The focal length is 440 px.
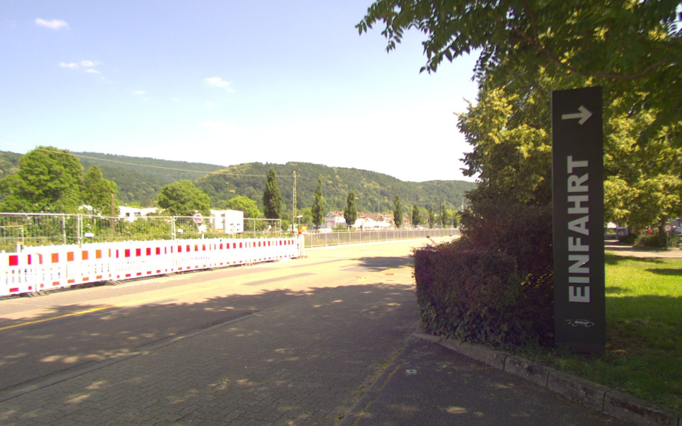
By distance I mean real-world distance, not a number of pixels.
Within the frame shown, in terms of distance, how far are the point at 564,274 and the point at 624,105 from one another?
2182 millimetres

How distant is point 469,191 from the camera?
56.5 ft

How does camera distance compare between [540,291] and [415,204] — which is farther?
[415,204]

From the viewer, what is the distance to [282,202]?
3408 centimetres

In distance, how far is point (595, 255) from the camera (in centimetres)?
474

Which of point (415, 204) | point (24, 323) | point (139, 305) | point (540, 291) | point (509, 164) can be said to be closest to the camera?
point (540, 291)

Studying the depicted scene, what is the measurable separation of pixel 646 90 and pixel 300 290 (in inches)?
360

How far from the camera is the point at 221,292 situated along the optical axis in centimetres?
1105

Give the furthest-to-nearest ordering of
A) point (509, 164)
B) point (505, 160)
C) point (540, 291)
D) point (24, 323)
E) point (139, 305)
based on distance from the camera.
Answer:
point (505, 160) → point (509, 164) → point (139, 305) → point (24, 323) → point (540, 291)

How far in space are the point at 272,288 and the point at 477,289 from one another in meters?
7.75

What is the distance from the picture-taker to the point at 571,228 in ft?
15.7

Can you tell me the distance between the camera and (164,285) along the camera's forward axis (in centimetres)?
1213

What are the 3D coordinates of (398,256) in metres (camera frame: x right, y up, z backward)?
(3.15, -2.36, -24.15)

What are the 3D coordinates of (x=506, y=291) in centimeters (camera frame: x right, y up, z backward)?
(171, -80, -449)

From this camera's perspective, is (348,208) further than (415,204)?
No

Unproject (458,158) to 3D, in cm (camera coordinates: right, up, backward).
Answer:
(477, 214, -1788)

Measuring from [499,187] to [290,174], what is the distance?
152ft

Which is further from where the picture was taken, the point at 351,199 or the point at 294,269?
the point at 351,199

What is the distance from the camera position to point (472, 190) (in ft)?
56.9

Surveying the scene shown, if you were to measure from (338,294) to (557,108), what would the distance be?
6.45 metres

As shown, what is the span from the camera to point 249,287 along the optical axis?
11.8m

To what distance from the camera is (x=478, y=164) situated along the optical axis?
682 inches

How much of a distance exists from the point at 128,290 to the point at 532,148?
43.1ft
